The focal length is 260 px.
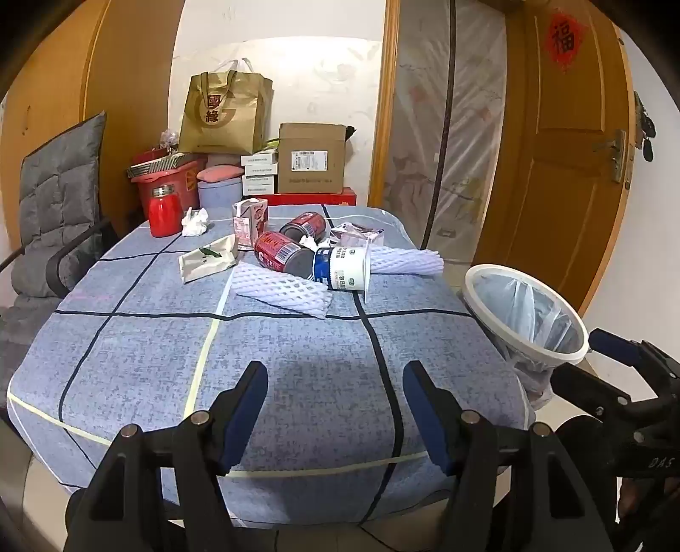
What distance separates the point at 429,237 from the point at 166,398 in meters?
1.628

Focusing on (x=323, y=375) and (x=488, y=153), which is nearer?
(x=323, y=375)

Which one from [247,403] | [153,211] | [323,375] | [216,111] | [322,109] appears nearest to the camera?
[247,403]

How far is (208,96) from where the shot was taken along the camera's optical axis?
59.0 centimetres

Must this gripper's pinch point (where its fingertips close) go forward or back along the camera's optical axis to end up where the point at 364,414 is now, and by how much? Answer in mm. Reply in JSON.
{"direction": "forward", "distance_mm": 49}

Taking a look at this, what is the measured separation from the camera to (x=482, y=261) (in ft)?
4.877

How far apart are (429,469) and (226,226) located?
1.725 feet

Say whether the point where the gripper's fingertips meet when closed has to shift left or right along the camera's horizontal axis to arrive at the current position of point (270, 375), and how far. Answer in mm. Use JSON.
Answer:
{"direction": "left", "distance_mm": 53}

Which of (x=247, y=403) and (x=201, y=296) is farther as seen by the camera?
(x=201, y=296)

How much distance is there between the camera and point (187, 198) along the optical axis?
0.822 meters

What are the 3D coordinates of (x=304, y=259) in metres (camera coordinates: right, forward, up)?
(-0.037, 0.297, 0.043)

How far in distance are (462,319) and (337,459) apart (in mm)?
215

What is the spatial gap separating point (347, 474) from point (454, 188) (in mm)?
1594

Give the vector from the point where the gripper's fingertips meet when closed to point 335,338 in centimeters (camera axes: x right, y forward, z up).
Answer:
(-0.1, 11.3, -0.5)

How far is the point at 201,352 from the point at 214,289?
109 mm

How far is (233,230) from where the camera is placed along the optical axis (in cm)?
46.8

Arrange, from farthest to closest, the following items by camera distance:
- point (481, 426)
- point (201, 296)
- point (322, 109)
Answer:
point (322, 109)
point (201, 296)
point (481, 426)

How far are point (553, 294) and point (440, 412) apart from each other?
479 millimetres

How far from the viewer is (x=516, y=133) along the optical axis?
3.245ft

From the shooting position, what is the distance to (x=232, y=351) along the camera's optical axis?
219mm

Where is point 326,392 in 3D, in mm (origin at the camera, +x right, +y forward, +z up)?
(-8, 195, -75)

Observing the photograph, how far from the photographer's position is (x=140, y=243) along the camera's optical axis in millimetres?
408

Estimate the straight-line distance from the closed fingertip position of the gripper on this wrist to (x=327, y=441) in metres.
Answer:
0.075

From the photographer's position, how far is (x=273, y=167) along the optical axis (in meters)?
0.837

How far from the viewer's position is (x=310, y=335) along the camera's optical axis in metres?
0.245

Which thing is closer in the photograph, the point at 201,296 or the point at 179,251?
the point at 201,296

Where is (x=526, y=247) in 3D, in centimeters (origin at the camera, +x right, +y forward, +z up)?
(90.3, 99.1, 23.4)
